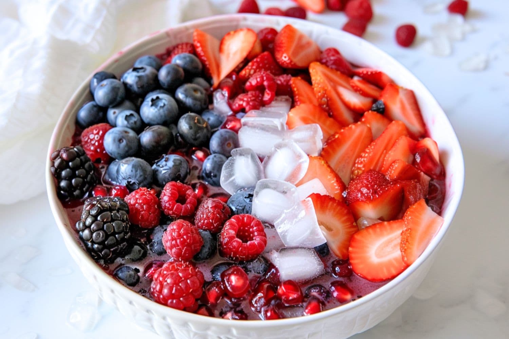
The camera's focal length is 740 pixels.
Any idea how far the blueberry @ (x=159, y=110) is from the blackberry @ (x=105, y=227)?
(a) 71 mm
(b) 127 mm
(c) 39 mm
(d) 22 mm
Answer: (a) 71 mm
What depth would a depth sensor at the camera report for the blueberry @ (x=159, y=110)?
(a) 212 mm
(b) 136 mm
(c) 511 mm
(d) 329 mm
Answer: (d) 329 mm
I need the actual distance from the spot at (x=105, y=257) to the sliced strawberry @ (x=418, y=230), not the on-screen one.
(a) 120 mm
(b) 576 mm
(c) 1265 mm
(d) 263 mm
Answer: (a) 120 mm
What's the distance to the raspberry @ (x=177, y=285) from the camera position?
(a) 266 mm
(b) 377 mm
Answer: (a) 266 mm
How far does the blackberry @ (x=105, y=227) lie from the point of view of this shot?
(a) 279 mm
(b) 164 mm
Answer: (a) 279 mm
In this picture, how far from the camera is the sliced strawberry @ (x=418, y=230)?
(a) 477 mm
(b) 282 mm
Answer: (b) 282 mm
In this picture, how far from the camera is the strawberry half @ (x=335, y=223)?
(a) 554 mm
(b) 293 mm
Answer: (b) 293 mm
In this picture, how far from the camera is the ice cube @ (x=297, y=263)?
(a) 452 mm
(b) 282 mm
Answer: (b) 282 mm
